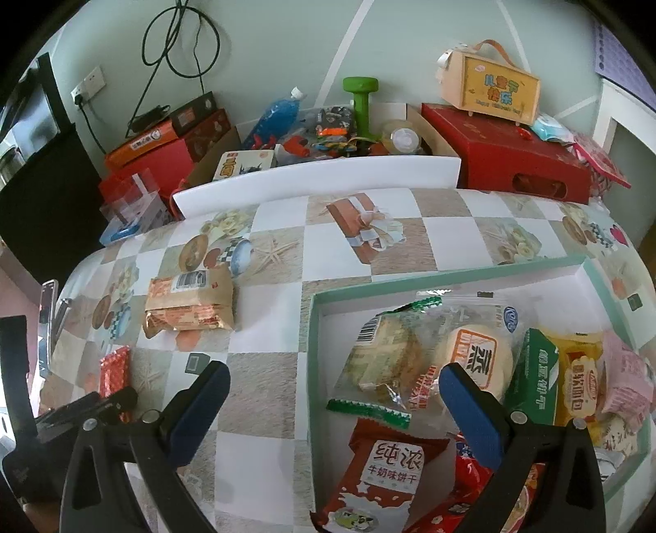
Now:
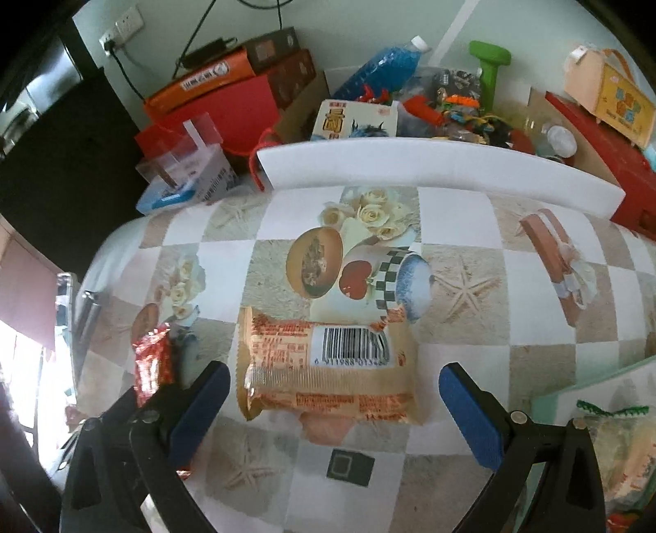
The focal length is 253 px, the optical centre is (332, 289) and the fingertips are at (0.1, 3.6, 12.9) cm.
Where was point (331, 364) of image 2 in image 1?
[179, 289]
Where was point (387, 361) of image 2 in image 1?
[204, 284]
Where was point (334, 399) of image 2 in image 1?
[182, 310]
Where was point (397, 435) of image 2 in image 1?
[222, 340]
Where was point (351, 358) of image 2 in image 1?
[188, 284]
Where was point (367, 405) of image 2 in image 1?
[198, 312]
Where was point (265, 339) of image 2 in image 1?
[156, 285]
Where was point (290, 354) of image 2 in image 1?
[164, 288]
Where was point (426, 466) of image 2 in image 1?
[239, 360]
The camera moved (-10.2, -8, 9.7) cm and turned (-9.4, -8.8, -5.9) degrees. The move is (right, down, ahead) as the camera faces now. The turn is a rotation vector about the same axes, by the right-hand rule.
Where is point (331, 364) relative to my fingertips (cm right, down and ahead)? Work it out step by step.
Same point in image 1: (179, 289)
Lens distortion: large, but it has little effect on this depth
Corrected for the turn = (179, 289) rotated by (9.4, 8.8, 5.9) degrees = (229, 236)
Parallax in y = 236 - 364 = -128 px
Pixels from centre = 236 - 289 = -53 px
Depth = (focal length * move down - pixels from centre * move ahead) / parallax = (253 * (-8) - (-53) * 9.7) / (-128) = (-2024 - (-514.1)) / (-128) = -1509.9 / (-128) = 11.8 cm
Right of the camera = (x - centre x) * depth / focal length = (331 - 332) * 11.8 / 253 = 0.0 cm
Down from the camera = (y - centre y) * depth / focal length = (364 - 289) * 11.8 / 253 = 3.5 cm
From the fingertips = (right, down, depth) - fingertips = (0.0, 3.5, 11.8) - (0.1, 3.6, 12.9) = (-0.1, -0.1, -1.1) cm
Between the fingers? yes
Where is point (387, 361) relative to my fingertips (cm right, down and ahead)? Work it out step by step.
Same point in image 1: (204, 284)
Lens distortion: too large to triangulate
Estimated depth: about 11.2 cm
Right of the camera: about 2.6 cm
Down from the camera: about 3.3 cm
From the fingertips = (right, down, depth) - fingertips = (2.6, 3.3, 11.2) - (0.1, 3.6, 12.9) = (2.5, -0.3, -1.7) cm
Between the fingers? maybe
